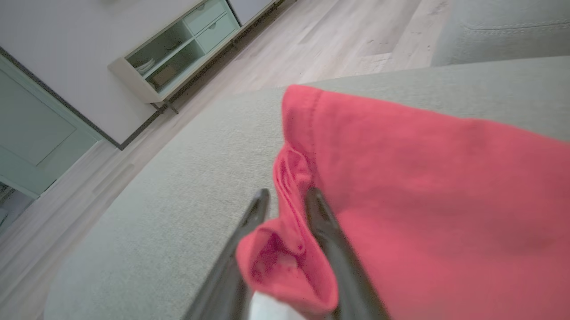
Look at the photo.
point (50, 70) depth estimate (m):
1.33
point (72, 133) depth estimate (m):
2.10
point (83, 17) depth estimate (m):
1.37
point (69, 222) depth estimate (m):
1.45
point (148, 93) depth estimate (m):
1.63
